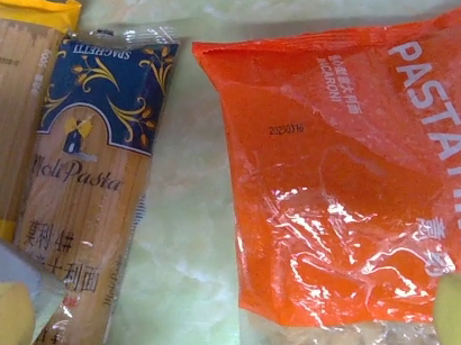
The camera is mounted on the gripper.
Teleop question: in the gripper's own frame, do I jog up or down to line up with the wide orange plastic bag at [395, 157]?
down

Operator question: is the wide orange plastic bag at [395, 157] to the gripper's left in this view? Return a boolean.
false

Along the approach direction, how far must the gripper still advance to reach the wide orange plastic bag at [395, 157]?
3.9 in

